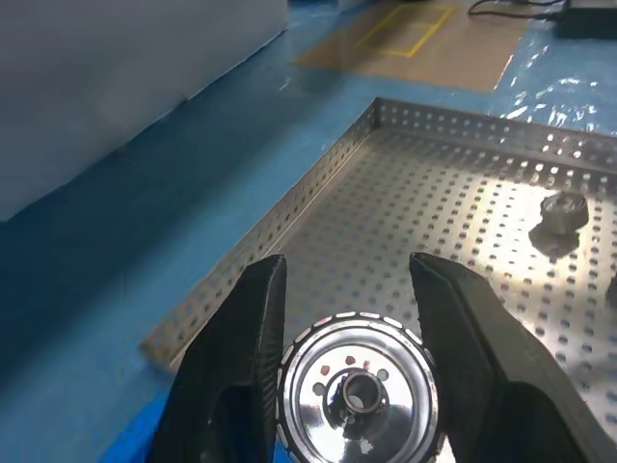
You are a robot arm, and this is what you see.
Query: How far does the camera sit from pixel (172, 352)?
Result: 28.8 centimetres.
Query: what is distance between pixel (201, 254) and pixel (53, 399)
Result: 16.2 centimetres.
Query: I'd like to know how much farther pixel (53, 399) is than pixel (425, 367) from where the camera is.
Result: 19.4 centimetres.
Query: Tell me the distance between pixel (172, 352) and pixel (575, 359).
Result: 28.8 centimetres.
Query: Camera distance of pixel (526, 40)?
Result: 67.2 centimetres.
Query: Depth ordering question: pixel (201, 254) in front of pixel (575, 359) relative to the camera?
Result: No.
Query: Find the depth of pixel (393, 371).
Result: 8.1 centimetres.
